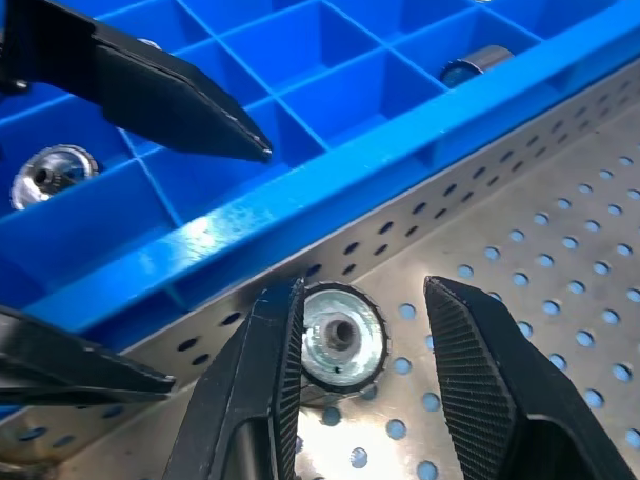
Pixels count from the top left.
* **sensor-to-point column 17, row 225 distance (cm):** 14.9
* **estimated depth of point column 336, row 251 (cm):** 15.0
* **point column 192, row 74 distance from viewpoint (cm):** 12.1
